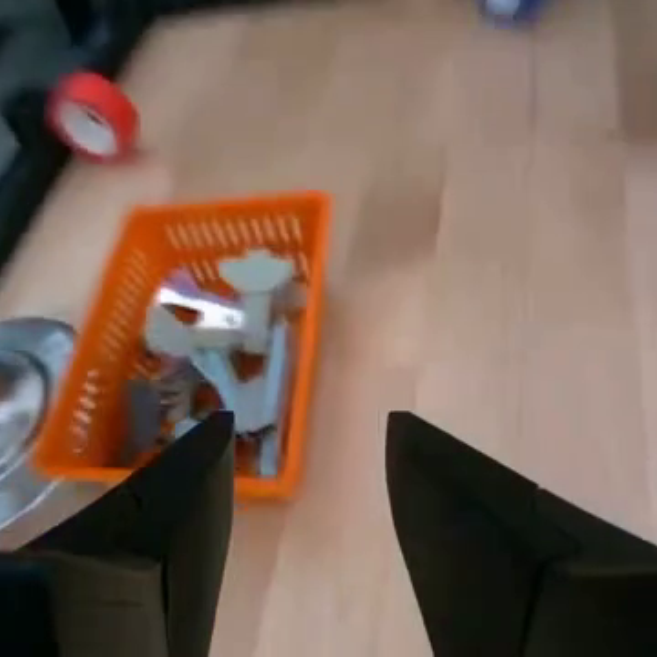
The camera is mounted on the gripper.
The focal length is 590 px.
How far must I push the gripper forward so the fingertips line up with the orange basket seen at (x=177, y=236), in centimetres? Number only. 22.7
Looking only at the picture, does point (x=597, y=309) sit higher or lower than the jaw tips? higher
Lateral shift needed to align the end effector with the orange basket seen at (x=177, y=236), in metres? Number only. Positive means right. -0.052
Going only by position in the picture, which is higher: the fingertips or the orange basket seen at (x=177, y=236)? the orange basket seen at (x=177, y=236)
